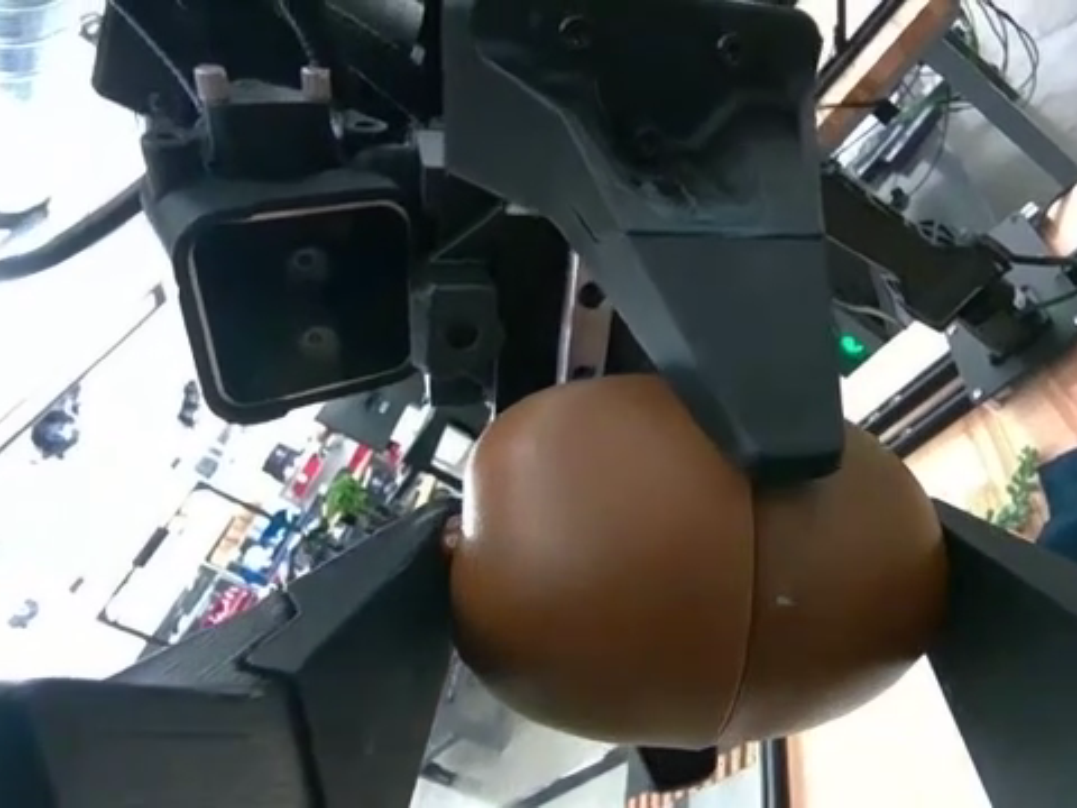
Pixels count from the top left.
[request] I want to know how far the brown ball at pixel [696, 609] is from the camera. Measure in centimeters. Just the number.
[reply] 7.9
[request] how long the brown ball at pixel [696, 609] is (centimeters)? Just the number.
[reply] 5.9
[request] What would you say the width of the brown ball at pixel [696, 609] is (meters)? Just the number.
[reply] 0.036
